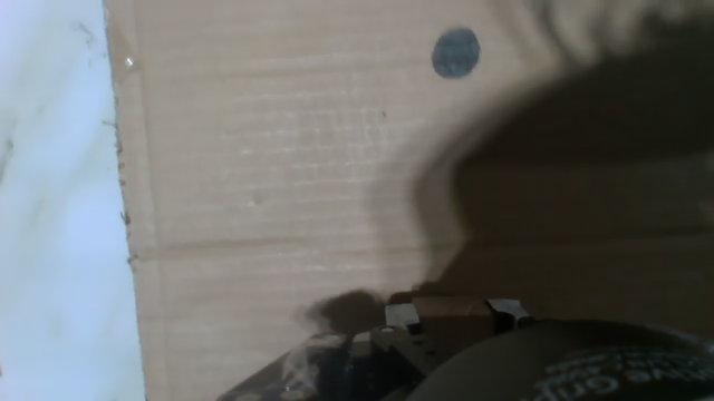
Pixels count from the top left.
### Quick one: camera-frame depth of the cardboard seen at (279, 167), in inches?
about 9.1 inches

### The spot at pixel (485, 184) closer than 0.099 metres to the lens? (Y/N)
N

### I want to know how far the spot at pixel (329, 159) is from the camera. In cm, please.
about 23.1 centimetres

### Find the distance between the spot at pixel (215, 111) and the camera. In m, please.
about 0.231 metres

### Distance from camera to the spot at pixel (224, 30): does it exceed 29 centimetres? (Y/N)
N

